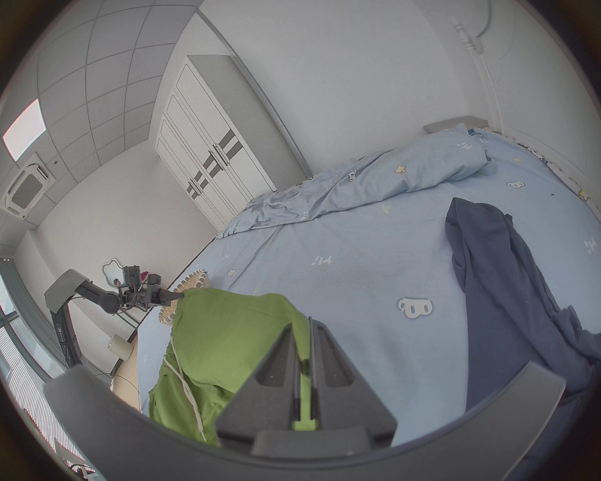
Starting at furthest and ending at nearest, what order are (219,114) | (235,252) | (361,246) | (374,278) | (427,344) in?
1. (219,114)
2. (235,252)
3. (361,246)
4. (374,278)
5. (427,344)

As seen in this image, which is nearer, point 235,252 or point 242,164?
point 235,252

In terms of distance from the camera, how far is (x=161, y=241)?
2.608m

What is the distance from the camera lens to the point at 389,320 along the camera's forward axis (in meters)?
0.201

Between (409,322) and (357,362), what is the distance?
3.53 inches

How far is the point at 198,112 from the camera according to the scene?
1.055 metres

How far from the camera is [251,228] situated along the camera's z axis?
899 millimetres

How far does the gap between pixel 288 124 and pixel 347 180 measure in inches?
49.35

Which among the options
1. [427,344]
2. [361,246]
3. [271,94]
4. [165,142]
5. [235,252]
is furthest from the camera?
[165,142]

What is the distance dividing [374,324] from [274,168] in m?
1.403

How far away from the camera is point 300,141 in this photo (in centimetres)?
145.0

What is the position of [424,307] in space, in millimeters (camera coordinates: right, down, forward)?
(177, 94, 185)

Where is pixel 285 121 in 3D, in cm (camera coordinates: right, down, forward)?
(-14.0, -116.2, 135.7)

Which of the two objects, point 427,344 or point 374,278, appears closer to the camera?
point 427,344

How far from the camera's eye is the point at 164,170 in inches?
101.62

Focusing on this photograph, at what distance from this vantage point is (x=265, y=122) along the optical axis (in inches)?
51.42

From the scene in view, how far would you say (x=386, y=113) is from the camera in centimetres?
96.1

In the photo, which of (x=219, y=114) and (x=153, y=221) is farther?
(x=153, y=221)

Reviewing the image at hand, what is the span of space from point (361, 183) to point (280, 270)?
1.228ft

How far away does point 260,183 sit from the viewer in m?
1.381

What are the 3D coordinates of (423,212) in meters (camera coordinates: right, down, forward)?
(0.289, -0.067, 0.319)

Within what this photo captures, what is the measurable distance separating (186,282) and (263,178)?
1.023 metres

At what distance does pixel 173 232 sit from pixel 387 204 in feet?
12.028
